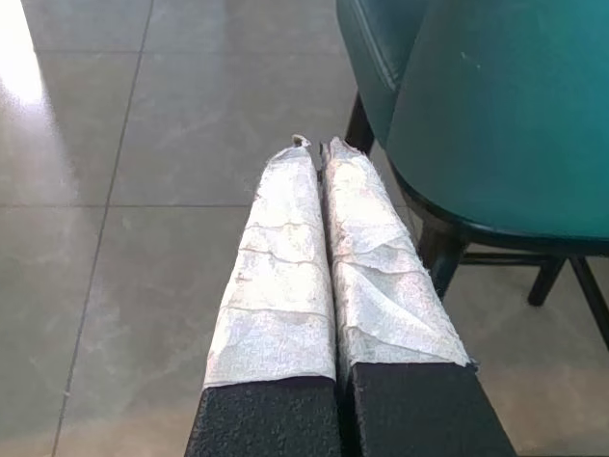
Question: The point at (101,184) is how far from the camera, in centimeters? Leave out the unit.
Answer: 124.9

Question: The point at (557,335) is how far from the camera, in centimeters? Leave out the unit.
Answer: 108.5

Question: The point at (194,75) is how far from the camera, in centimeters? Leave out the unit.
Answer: 154.9

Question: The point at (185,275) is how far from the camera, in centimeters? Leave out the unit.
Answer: 110.5

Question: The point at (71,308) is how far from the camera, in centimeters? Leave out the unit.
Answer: 103.2

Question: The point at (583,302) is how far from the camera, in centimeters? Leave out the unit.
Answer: 113.5

